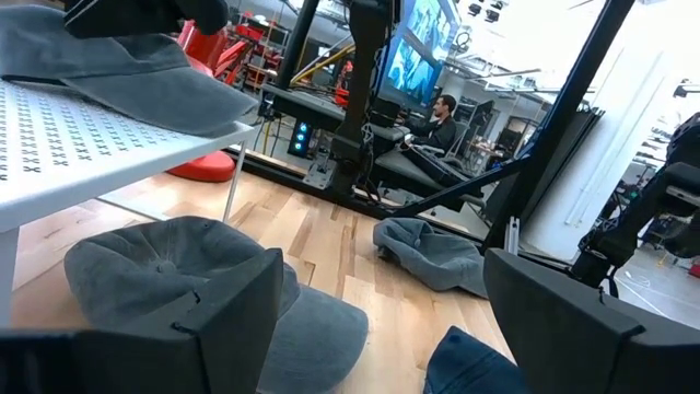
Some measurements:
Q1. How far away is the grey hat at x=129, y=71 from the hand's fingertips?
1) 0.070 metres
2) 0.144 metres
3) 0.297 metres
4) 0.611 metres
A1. 3

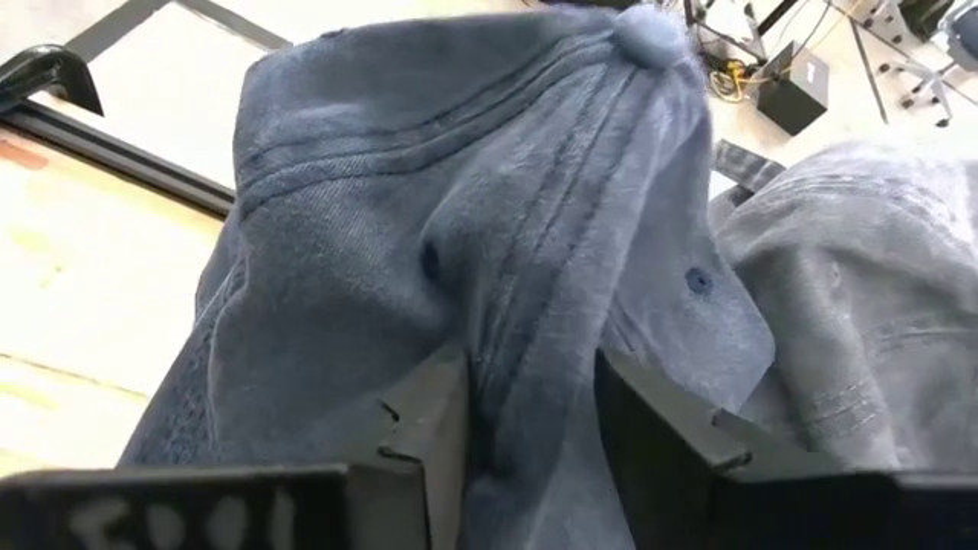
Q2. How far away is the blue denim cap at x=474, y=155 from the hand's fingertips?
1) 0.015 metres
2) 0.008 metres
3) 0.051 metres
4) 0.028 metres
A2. 3

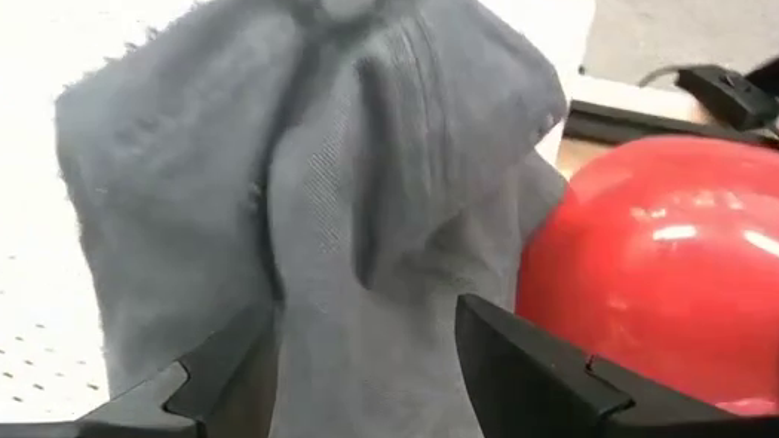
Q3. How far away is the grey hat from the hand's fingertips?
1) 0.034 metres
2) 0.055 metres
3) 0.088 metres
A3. 1

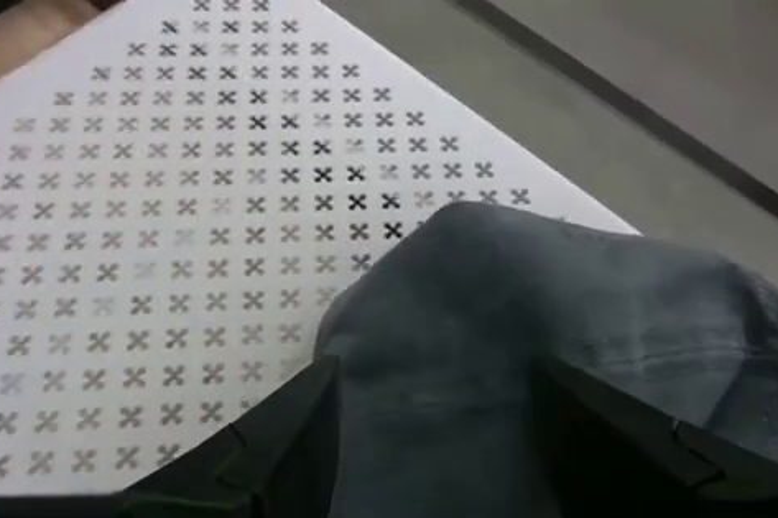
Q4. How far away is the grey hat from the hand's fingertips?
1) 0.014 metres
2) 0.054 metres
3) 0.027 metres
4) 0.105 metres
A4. 3

